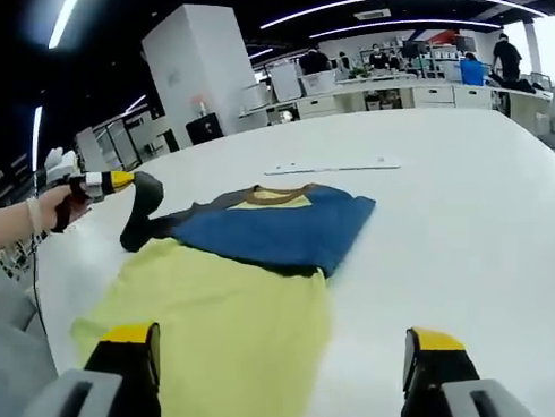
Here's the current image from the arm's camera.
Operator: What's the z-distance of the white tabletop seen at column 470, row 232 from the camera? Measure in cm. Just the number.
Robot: 20.4
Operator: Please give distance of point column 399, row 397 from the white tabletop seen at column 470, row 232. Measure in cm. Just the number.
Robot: 19.5
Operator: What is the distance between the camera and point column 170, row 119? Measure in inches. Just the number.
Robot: 117.3
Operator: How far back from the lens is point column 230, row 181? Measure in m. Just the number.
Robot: 0.567
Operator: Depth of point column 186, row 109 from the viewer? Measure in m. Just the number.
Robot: 2.781
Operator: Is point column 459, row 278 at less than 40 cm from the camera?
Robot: Yes.
